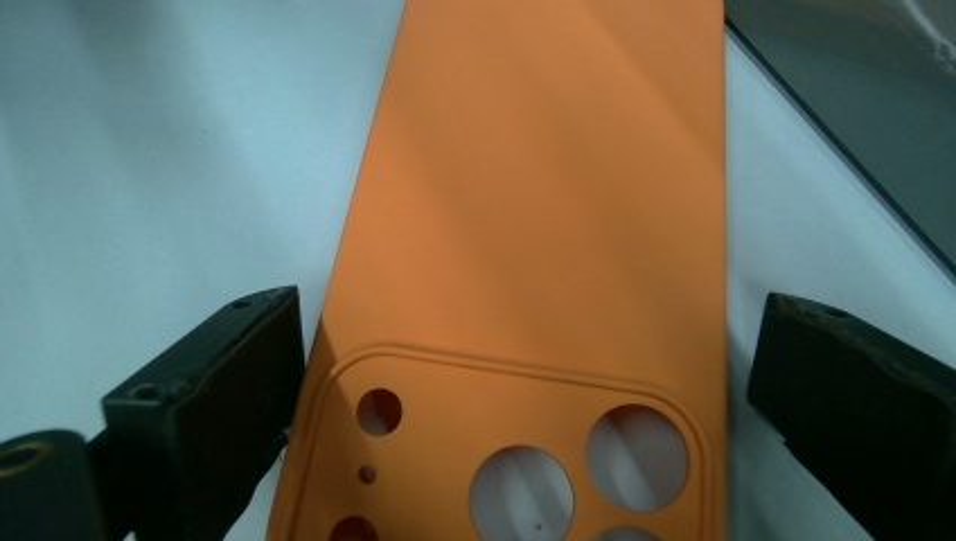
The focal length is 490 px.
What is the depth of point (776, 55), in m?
0.12
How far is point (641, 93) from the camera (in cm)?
10.7
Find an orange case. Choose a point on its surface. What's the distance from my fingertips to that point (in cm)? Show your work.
Where the fingertips would meet: pixel (516, 298), depth ≈ 11.2 cm
Orange case: pixel (521, 314), depth ≈ 9.0 cm
Forward = object depth - fingertip depth = 9.0 - 11.2 = -2.2 cm
Right of the fingertips ≈ -0.1 cm
Down from the fingertips ≈ 0.2 cm
Total distance = √(forward² + right² + down²) = √((-2.2)² + (-0.1)² + 0.2²) = 2.2 cm
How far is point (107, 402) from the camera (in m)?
0.05
